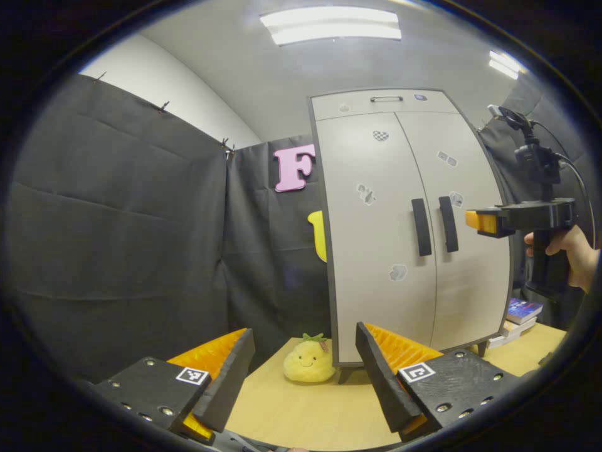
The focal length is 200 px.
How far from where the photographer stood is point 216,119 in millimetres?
1901

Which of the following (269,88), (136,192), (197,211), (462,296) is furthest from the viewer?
(269,88)

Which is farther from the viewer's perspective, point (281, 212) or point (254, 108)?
point (254, 108)

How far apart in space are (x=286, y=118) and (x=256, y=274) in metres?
2.74

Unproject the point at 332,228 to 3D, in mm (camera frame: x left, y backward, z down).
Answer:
(-80, -510, 6)

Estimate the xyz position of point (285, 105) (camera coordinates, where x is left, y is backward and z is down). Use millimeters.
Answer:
(222, -2403, -1976)

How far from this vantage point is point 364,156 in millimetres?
513

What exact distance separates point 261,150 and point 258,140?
2.05m

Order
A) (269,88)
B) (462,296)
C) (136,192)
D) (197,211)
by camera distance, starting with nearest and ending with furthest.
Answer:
(462,296) < (136,192) < (197,211) < (269,88)

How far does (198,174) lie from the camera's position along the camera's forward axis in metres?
1.04

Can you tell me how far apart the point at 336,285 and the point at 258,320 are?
2.644ft

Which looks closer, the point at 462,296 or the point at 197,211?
the point at 462,296

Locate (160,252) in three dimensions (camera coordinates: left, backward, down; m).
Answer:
(0.613, -0.717, 0.129)

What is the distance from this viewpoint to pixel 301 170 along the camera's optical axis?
1.24m

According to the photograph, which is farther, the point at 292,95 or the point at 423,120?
the point at 292,95

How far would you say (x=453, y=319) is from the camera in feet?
1.14

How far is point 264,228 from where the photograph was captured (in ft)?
3.85

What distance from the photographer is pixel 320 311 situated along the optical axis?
103.4 centimetres

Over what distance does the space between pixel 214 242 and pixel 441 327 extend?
3.690 ft

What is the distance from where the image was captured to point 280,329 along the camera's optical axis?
42.06 inches

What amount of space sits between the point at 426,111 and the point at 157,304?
130.7cm

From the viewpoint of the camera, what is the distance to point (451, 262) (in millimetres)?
383

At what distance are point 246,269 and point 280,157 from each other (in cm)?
84.9
